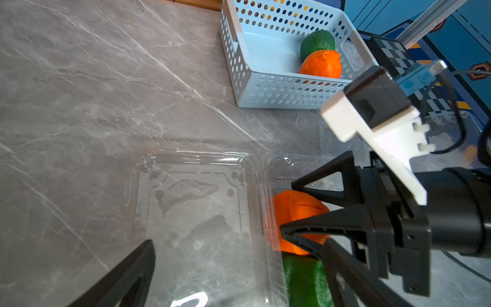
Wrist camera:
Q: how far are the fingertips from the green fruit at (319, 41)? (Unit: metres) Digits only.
0.404
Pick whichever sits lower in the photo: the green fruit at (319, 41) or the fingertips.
the fingertips
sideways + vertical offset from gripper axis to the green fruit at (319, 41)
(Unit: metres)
0.163 right / 0.118 up
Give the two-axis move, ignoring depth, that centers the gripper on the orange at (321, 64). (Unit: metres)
0.147 right / 0.079 up
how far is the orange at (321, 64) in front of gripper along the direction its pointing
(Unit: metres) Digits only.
0.285
